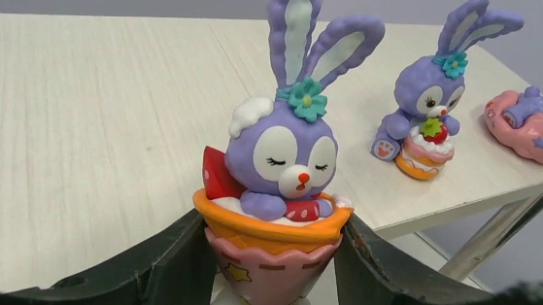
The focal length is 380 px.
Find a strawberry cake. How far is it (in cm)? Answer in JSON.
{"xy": [427, 150], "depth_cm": 18.9}
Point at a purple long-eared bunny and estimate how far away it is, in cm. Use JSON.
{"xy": [429, 88], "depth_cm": 18.0}
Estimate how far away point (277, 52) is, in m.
0.10
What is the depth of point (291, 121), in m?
0.11
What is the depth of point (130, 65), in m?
0.21
